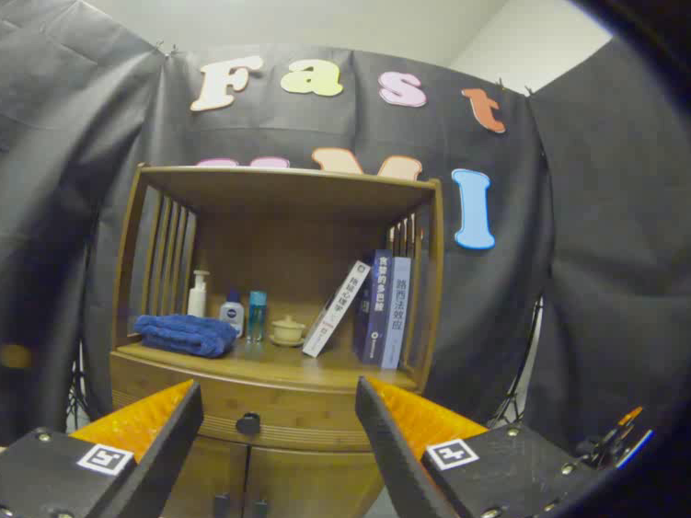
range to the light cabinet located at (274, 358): 0.560 m
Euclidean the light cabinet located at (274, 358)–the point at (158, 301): 0.312 m
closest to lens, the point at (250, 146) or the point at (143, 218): the point at (143, 218)
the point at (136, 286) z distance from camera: 0.746 m
